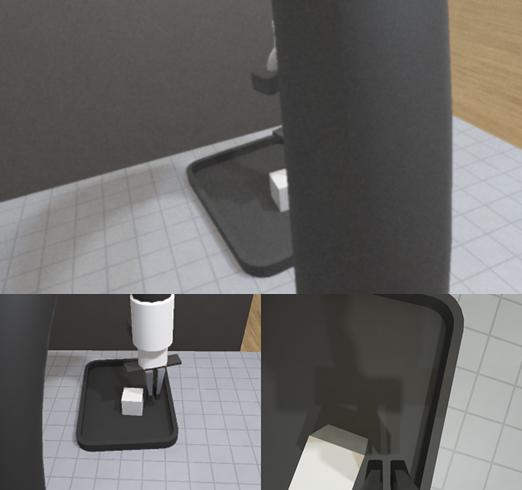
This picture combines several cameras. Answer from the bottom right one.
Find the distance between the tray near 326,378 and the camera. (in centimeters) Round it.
12 cm
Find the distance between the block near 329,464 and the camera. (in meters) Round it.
0.09 m
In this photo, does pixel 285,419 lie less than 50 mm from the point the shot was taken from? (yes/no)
no
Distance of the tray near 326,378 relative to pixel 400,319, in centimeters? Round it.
8 cm
